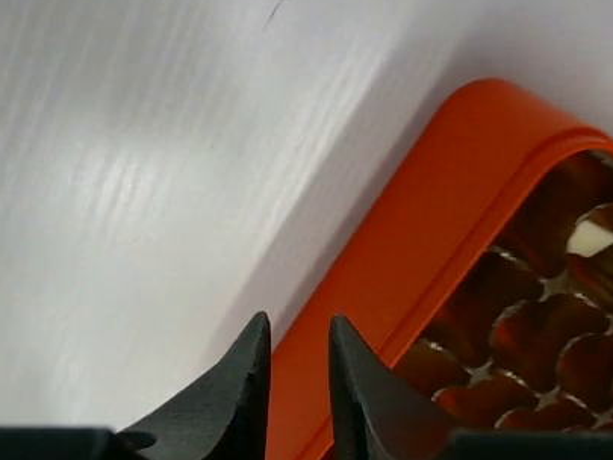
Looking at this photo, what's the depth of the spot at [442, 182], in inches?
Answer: 7.9 in
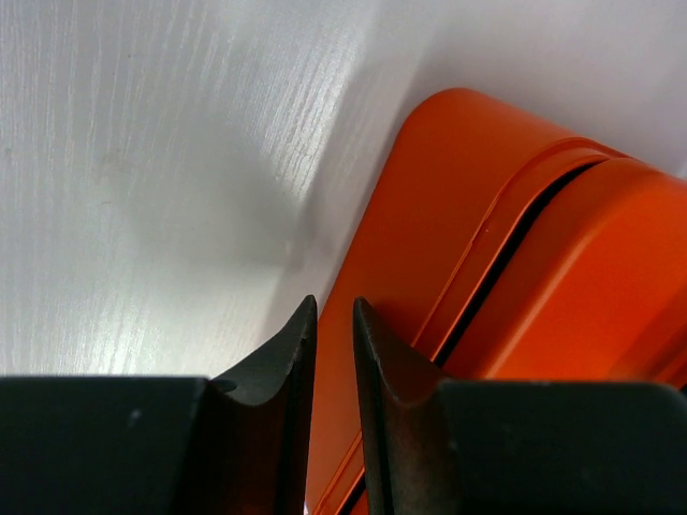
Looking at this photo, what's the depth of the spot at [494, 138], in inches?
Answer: 4.6 in
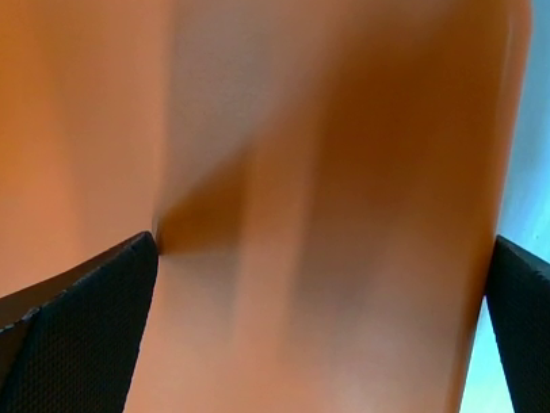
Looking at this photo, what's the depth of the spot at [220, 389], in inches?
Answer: 6.4 in
